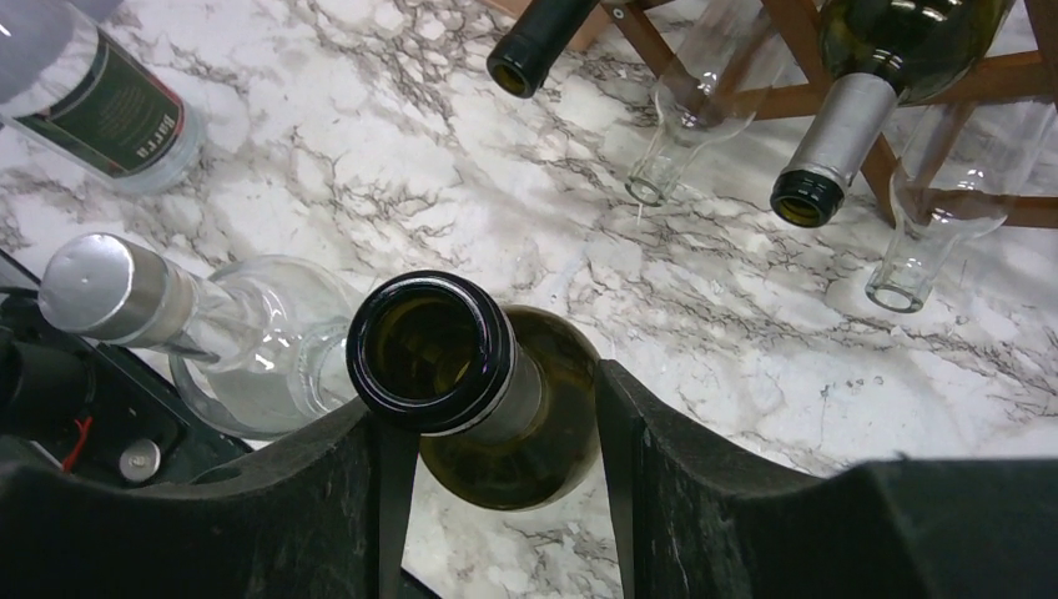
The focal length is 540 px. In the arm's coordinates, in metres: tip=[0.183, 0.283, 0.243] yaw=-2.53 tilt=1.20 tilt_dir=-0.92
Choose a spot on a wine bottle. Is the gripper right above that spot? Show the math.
Wine bottle: pixel (497, 374)
Spot straight below the gripper: (513, 371)
Gap right in the picture ≈ 0.005 m (measured parallel to the ground, though from here the point appears left of the landing spot)
Gap up in the picture ≈ -0.012 m
Picture right, in the arm's axes = (cos(yaw), sin(yaw)) = (cos(-2.53), sin(-2.53)) = (-0.819, -0.574)
Picture up, in the arm's axes = (-sin(yaw), cos(yaw)) = (0.574, -0.819)
Move = gap right × picture right + gap up × picture up = 0.005 × (-0.819, -0.574) + (-0.012) × (0.574, -0.819) = (-0.011, 0.007) m
Goal = tip + move = (0.183, 0.283) + (-0.011, 0.007) = (0.172, 0.290) m
Length of the move = √((-0.011)² + 0.007²) = 0.013 m
Lined up (within 0.02 m)? 0.013 < 0.02, so yes
